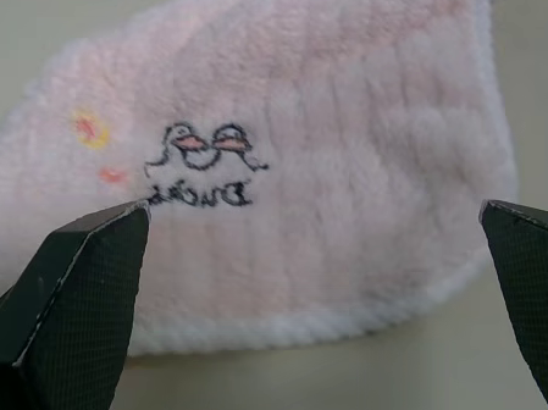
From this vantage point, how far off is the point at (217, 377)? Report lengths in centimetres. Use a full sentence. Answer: From where the picture was taken, the point at (217, 377) is about 13cm away.
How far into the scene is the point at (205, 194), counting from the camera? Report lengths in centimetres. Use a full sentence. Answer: The point at (205, 194) sits 16cm from the camera.
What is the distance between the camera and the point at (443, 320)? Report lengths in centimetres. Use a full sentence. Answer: The camera sees the point at (443, 320) at a depth of 13cm.
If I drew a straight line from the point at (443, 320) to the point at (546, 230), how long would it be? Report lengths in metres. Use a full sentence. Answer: The direct distance between the point at (443, 320) and the point at (546, 230) works out to 0.06m.
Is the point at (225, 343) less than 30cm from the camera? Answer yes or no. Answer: Yes.
